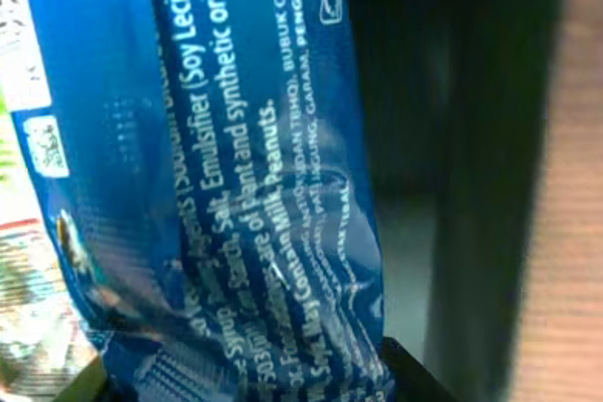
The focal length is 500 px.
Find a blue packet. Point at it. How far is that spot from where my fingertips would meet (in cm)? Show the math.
Where the fingertips would meet: at (244, 381), depth ≈ 9.5 cm
Blue packet: at (173, 42), depth ≈ 5.8 cm
Forward = object depth - fingertip depth = 5.8 - 9.5 = -3.7 cm
Right of the fingertips ≈ -0.8 cm
Down from the fingertips ≈ -5.3 cm
Total distance = √(forward² + right² + down²) = √((-3.7)² + (-0.8)² + (-5.3)²) = 6.5 cm
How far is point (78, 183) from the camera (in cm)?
6.5
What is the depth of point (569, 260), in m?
0.160
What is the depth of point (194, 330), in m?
0.063
